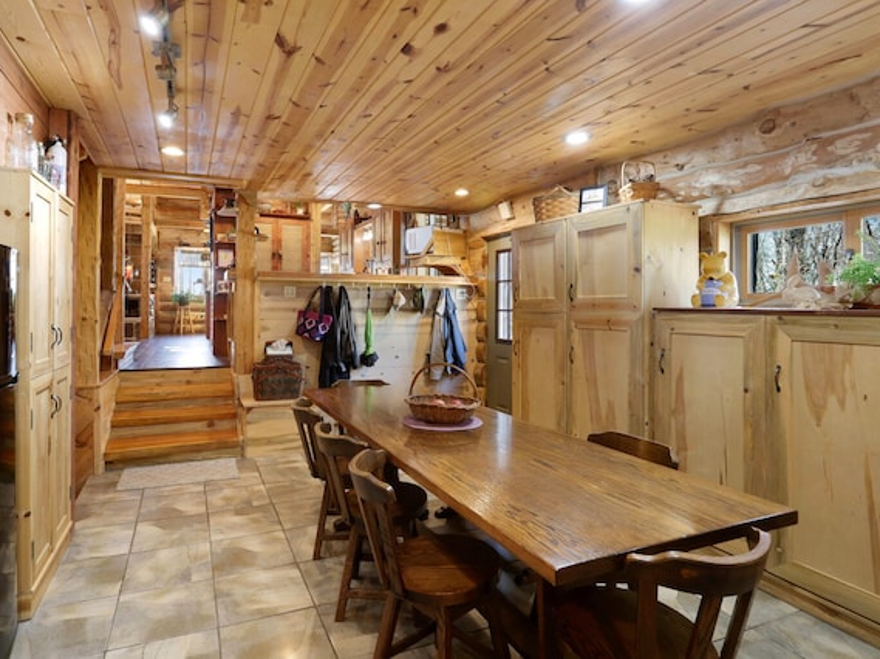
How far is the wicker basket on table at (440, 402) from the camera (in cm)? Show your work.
Opposite edges: (405, 399), (479, 399)
True span: about 35.0 cm
Span in pixels = 479 - 405 = 74 px
Focal length: about 500 px
Depth = focal length * true span / span in pixels = 500 * 35.0 / 74 = 236.5 cm
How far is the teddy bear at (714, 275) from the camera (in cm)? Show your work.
Opposite edges: (715, 251), (715, 307)
True span: about 31.9 cm
Span in pixels = 307 - 251 = 56 px
Depth = focal length * true span / span in pixels = 500 * 31.9 / 56 = 284.8 cm
